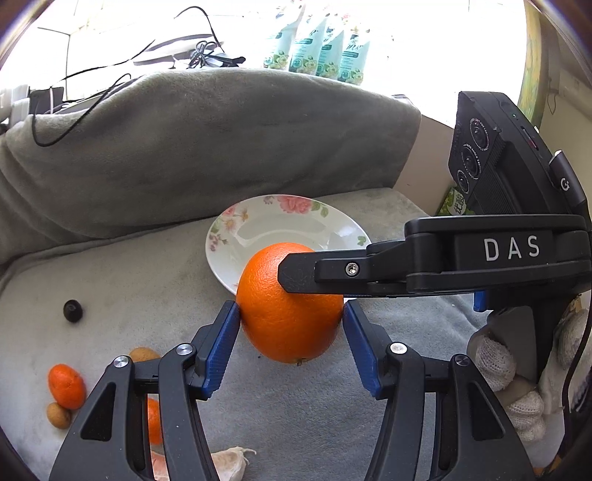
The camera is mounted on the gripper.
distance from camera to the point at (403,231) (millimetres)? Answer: 336 millimetres.
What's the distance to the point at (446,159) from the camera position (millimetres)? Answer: 511 millimetres or so.
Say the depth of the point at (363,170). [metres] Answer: Roughly 0.387 metres from the viewpoint.
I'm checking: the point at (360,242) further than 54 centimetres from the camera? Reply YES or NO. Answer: NO
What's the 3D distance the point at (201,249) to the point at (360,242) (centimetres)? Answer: Estimated: 18.7 centimetres.
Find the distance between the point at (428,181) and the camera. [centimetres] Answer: Maybe 54.0 centimetres.
